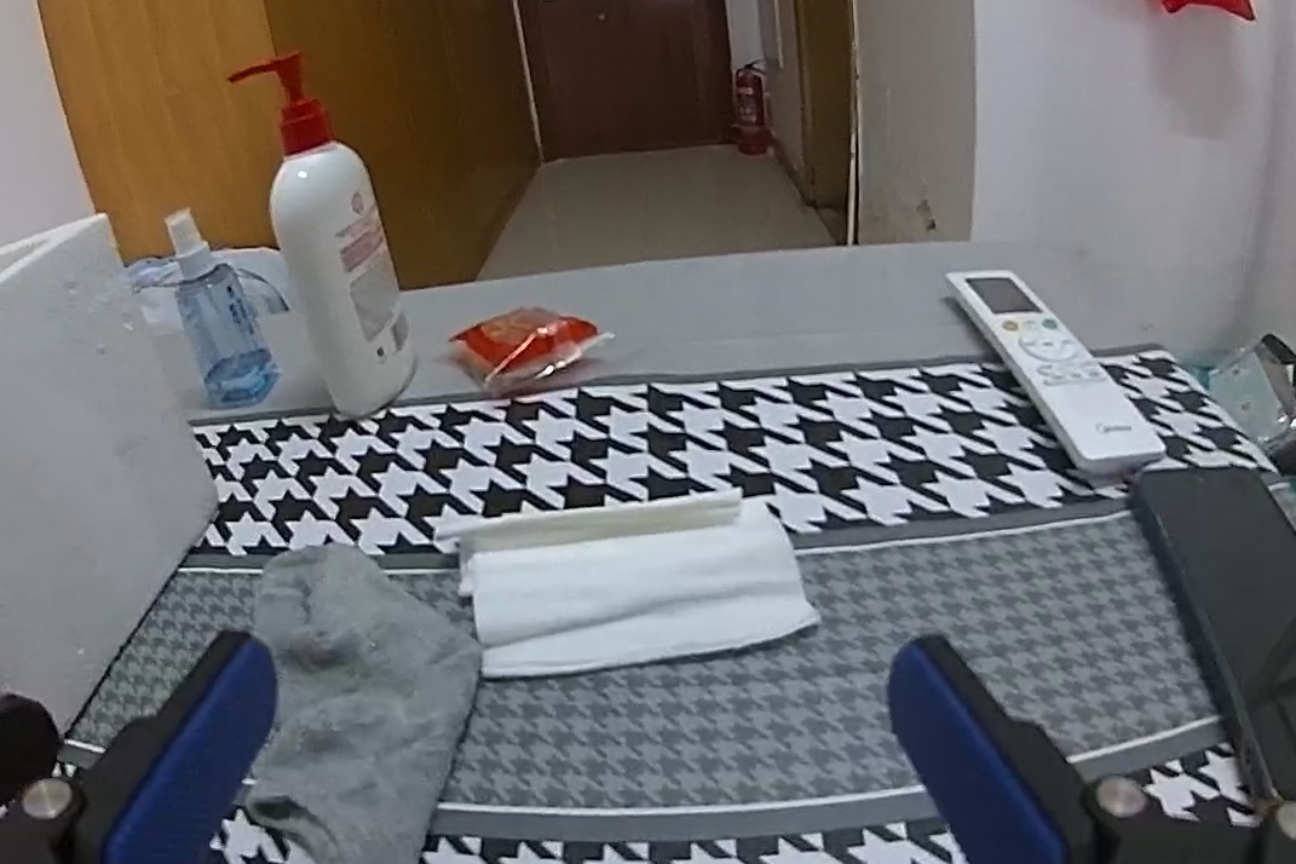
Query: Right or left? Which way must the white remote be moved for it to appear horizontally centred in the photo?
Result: left
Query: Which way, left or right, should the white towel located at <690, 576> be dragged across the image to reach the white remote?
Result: right
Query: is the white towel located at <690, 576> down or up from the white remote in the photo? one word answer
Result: down
